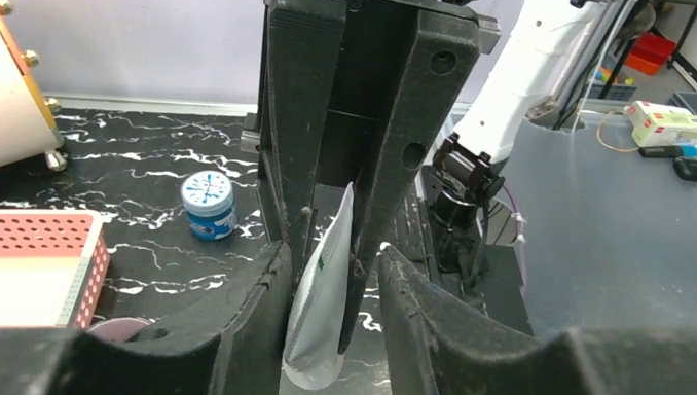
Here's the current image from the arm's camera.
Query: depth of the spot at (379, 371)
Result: It's about 50.0 centimeters away.
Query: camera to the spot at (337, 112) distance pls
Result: Its depth is about 16.8 centimeters.
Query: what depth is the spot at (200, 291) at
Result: That's 54.3 centimeters.
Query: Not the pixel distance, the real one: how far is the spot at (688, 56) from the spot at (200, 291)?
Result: About 327.0 centimeters, straight-line.
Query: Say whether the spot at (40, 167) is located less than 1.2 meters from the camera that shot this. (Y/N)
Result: Y.
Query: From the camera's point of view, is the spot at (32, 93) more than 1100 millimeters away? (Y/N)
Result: N.
